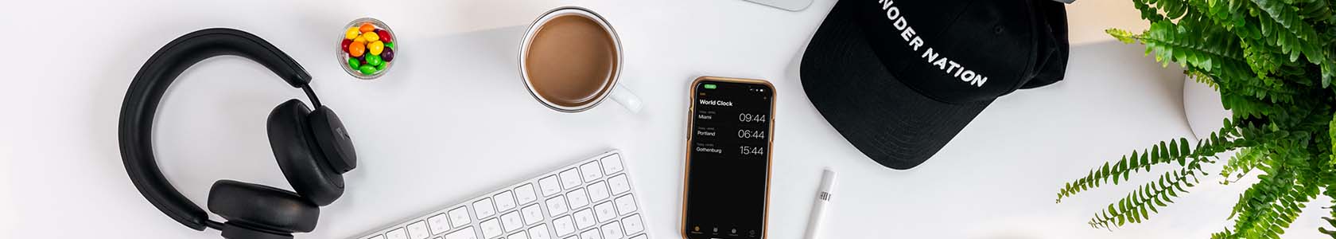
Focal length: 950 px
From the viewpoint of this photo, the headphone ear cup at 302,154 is 765 millimeters away.
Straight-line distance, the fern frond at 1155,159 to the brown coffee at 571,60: 466 millimeters.
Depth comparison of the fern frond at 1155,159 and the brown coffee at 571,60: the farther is the brown coffee.
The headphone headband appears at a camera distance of 813 millimeters.
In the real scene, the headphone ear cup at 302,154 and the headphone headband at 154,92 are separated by 161 millimeters, point to point.
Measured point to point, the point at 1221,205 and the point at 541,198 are 627 millimeters apart.
